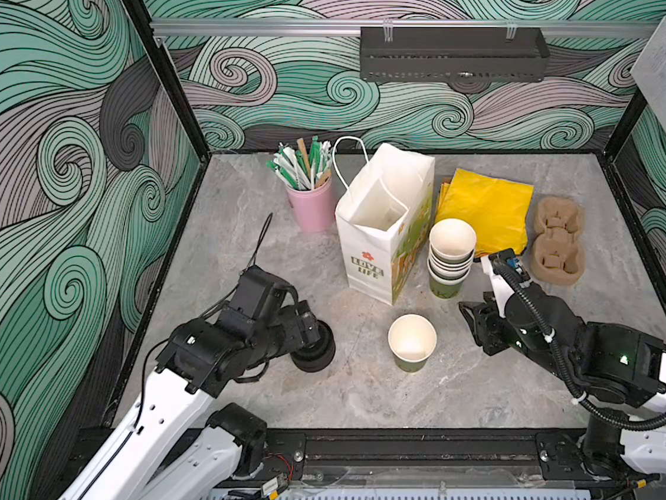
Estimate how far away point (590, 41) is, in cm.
101.6
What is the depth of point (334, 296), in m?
0.951
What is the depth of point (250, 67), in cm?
107.2
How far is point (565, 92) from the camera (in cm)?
112.5
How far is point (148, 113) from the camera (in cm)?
100.7
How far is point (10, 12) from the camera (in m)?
0.635
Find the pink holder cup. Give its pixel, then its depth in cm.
(314, 210), 101.9 cm
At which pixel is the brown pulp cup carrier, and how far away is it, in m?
(558, 258), 0.972 m
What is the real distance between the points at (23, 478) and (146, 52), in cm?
83.0
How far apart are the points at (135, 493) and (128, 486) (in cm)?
2.3
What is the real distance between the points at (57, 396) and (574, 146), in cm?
132.8
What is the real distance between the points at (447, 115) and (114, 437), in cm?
98.7
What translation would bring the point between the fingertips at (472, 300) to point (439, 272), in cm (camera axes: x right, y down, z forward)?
-4.1, -2.2, 12.1
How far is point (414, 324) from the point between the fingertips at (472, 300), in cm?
13.9
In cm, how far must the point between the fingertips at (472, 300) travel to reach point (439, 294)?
21.2
